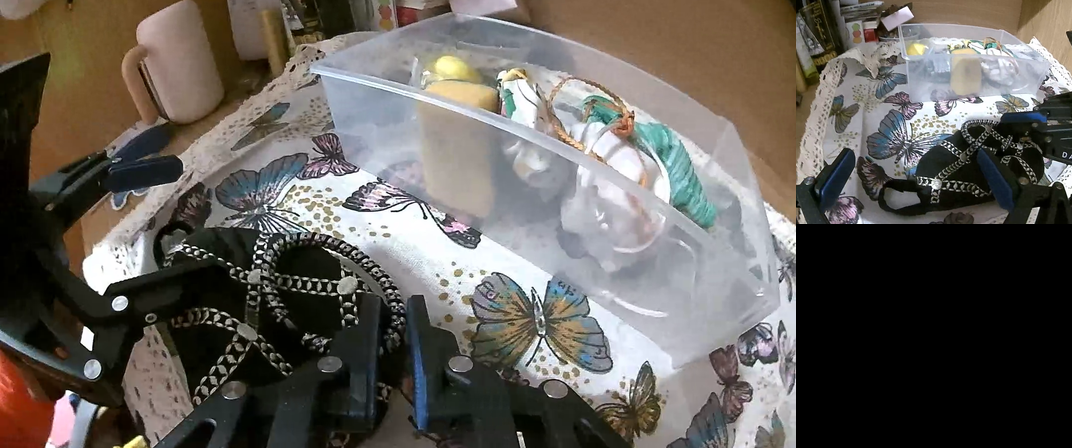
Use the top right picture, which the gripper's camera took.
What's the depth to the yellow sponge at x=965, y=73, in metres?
Somewhere near 0.18 metres.
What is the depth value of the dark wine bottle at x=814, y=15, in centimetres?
About 13 centimetres from the camera.
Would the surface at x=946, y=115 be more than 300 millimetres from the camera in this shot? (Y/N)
N
